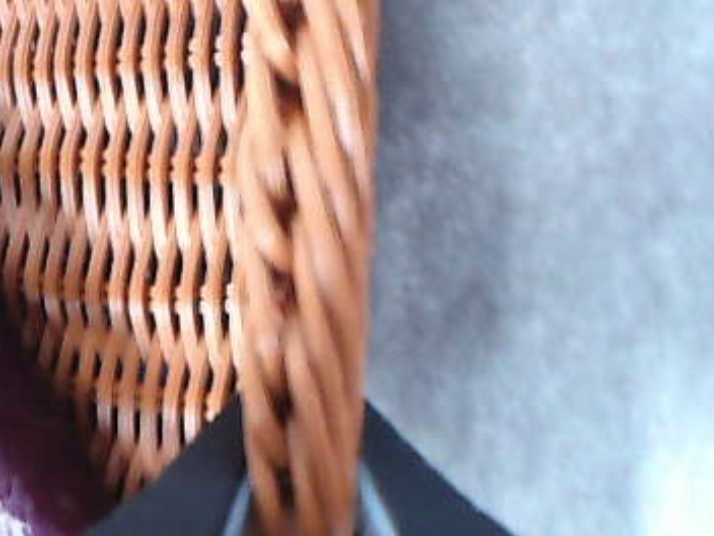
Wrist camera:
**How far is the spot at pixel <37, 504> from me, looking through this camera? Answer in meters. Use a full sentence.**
The spot at pixel <37, 504> lies at roughly 0.152 m from the camera.

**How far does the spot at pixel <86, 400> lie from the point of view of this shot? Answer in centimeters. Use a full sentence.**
The range from the camera to the spot at pixel <86, 400> is 16.8 cm.

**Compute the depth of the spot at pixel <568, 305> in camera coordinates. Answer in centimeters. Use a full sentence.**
The spot at pixel <568, 305> lies at roughly 15.6 cm from the camera.

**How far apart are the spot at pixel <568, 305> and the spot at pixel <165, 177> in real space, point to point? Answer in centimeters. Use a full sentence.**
As the crow flies, the spot at pixel <568, 305> to the spot at pixel <165, 177> is 7.6 cm.

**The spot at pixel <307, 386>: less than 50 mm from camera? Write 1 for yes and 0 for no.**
0

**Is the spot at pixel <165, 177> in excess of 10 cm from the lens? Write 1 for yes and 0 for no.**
1

